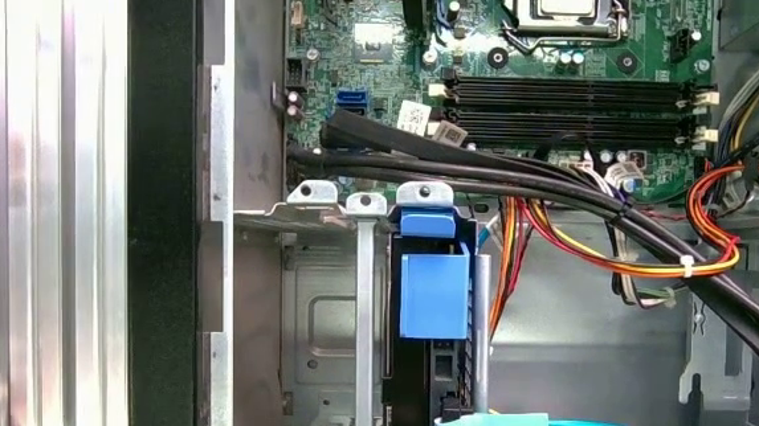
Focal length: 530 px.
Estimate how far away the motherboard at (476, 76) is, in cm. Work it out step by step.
True size ≈ 24.2 cm
Endpoints: (286, 76), (710, 76)
Apparent size = 710 - 286 = 424 px
Distance from the camera = focal length * true size / apparent size = 530 * 24.2 / 424 = 30.2 cm
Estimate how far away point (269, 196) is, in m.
0.265
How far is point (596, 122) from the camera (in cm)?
29.4
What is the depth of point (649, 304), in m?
0.277
